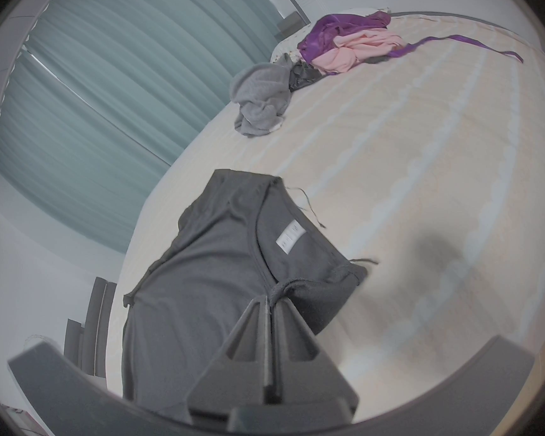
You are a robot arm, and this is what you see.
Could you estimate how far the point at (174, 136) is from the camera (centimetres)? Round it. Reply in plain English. From the viewpoint of this photo, the point at (174, 136) is 124 centimetres away.
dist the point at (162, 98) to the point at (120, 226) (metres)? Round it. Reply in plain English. Between the point at (162, 98) and the point at (120, 226), the distance is 1.59 metres.
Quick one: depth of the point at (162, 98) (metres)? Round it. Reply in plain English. Measured from the camera, the point at (162, 98) is 0.99 metres away.
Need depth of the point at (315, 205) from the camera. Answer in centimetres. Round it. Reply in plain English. The distance between the lens and the point at (315, 205) is 17 centimetres.
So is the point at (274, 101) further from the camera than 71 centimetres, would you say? no
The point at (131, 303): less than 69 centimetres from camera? yes
